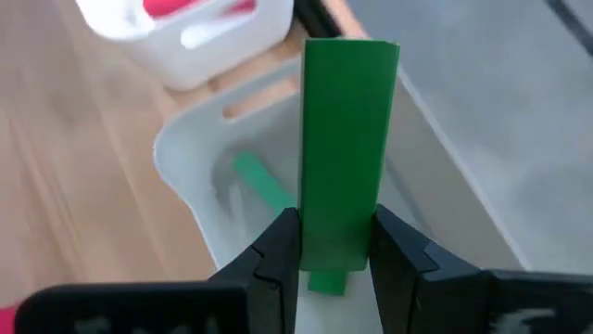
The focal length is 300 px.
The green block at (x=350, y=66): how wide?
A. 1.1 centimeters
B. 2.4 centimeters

B.

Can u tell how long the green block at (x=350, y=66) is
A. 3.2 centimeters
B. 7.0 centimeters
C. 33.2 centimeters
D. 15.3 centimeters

B.

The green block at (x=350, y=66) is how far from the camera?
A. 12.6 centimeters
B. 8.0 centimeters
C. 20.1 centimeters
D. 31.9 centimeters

B.

